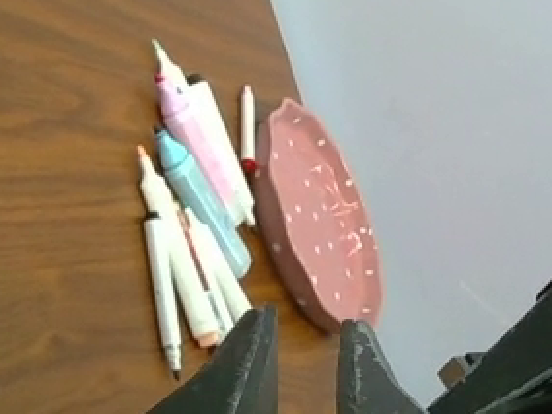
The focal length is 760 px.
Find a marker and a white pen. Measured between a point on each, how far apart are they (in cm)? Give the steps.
Marker: at (187, 179), depth: about 42.9 cm
White pen: at (156, 228), depth: about 39.1 cm
Offset across the image: about 2.8 cm
Depth offset = 42.9 - 39.1 = 3.8 cm
Total distance = sqrt(offset across the image^2 + depth offset^2) = sqrt(2.8^2 + 3.8^2) = 4.7 cm
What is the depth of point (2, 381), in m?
0.276
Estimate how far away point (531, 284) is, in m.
0.690
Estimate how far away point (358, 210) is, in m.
0.677
